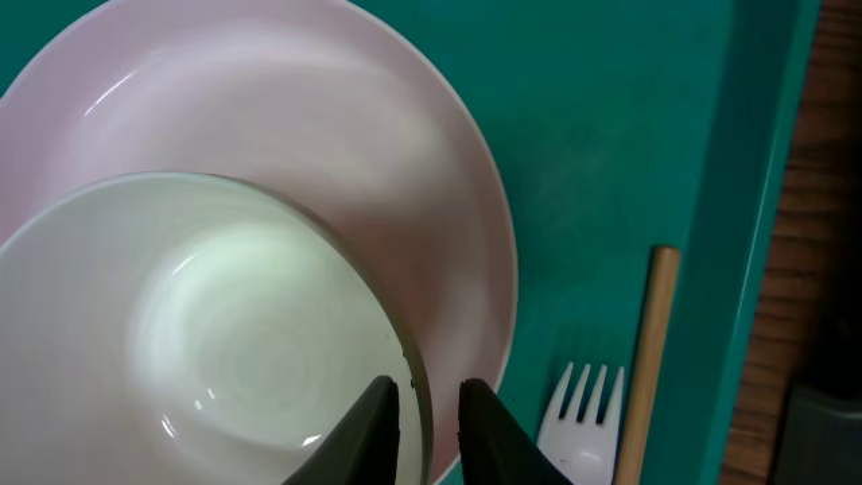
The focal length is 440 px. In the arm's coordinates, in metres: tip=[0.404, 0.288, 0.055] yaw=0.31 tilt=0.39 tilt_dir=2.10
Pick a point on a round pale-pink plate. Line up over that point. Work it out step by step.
Round pale-pink plate: pixel (337, 109)
Spot straight below the gripper: (440, 340)
Error right in the image ≈ -0.035 m
Error up in the image ≈ 0.075 m
Image right, in the arm's axes = (cos(yaw), sin(yaw)) = (cos(0.31), sin(0.31)) = (0.952, 0.305)
Image up, in the arm's axes = (-sin(yaw), cos(yaw)) = (-0.305, 0.952)
Move = error right × image right + error up × image up = -0.035 × (0.952, 0.305) + 0.075 × (-0.305, 0.952) = (-0.056, 0.061) m
Target = tip + move = (0.404, 0.288) + (-0.056, 0.061) = (0.348, 0.349) m
Length of the move = √((-0.056)² + 0.061²) = 0.083 m
Already lined up (within 0.02 m)? 0.083 ≥ 0.02, so no
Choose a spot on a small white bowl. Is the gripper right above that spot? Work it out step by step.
Small white bowl: pixel (202, 336)
Spot straight below the gripper: (440, 340)
Error right in the image ≈ -0.080 m
Error up in the image ≈ 0.000 m
Image right, in the arm's axes = (cos(yaw), sin(yaw)) = (cos(0.31), sin(0.31)) = (0.952, 0.305)
Image up, in the arm's axes = (-sin(yaw), cos(yaw)) = (-0.305, 0.952)
Move = error right × image right + error up × image up = -0.080 × (0.952, 0.305) + 0.000 × (-0.305, 0.952) = (-0.076, -0.024) m
Target = tip + move = (0.404, 0.288) + (-0.076, -0.024) = (0.328, 0.264) m
Length of the move = √((-0.076)² + (-0.024)²) = 0.080 m
Lined up (within 0.02 m)? 0.080 ≥ 0.02, so no
